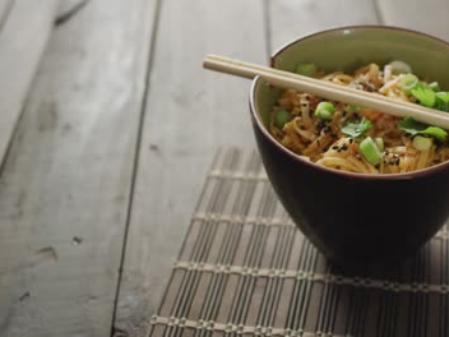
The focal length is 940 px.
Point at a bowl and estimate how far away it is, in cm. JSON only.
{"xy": [362, 197], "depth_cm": 51.5}
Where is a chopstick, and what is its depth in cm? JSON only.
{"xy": [371, 101], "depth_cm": 54.9}
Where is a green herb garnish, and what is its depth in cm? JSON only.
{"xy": [439, 98], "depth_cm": 56.2}
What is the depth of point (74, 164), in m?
0.717
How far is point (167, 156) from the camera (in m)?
0.721
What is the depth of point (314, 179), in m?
0.518
